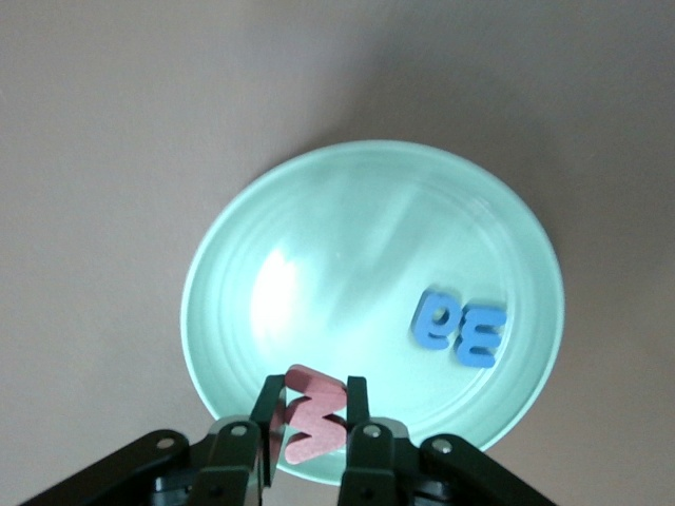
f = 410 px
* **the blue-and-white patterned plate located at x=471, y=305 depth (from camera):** no blue-and-white patterned plate in view
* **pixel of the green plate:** x=316, y=244
